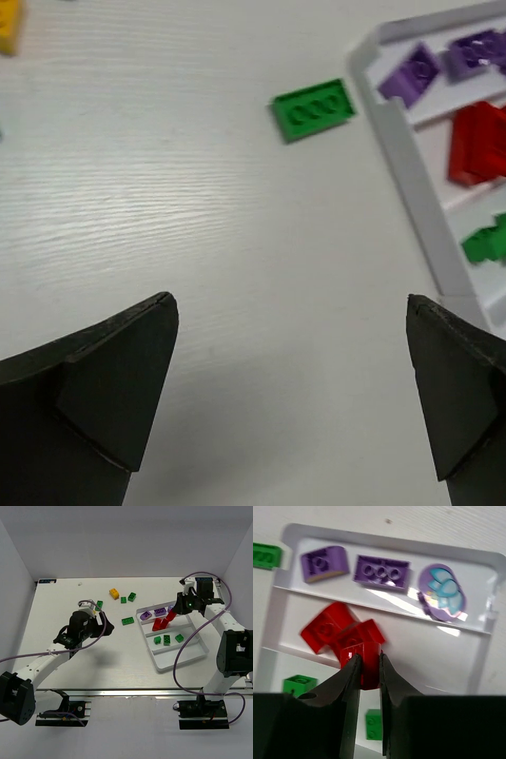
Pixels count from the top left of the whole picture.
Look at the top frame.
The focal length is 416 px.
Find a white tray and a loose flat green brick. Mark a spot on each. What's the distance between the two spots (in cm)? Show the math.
White tray: at (398, 158), depth: about 34.1 cm
Loose flat green brick: at (314, 107), depth: about 31.7 cm
Gap across the image: about 7.8 cm
Depth gap = 34.1 - 31.7 = 2.4 cm
Total distance = sqrt(gap across the image^2 + depth gap^2) = sqrt(7.8^2 + 2.4^2) = 8.2 cm
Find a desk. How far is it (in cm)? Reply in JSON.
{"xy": [187, 264], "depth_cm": 27.3}
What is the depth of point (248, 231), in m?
0.29
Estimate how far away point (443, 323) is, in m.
0.11
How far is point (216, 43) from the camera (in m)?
0.29
